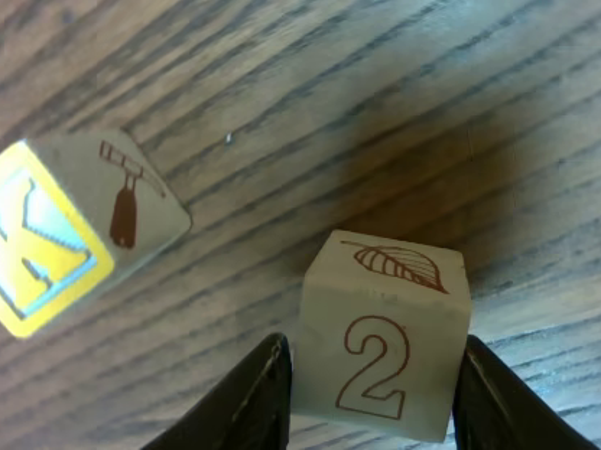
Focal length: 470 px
**Question:** Relative to my gripper, is the yellow block located at (9, 231) on the left or the right?
**Answer:** left

**Question:** In the image seen by the wrist camera, must the arm shift upward or downward to aim at the yellow block located at (9, 231)?
**Answer:** up

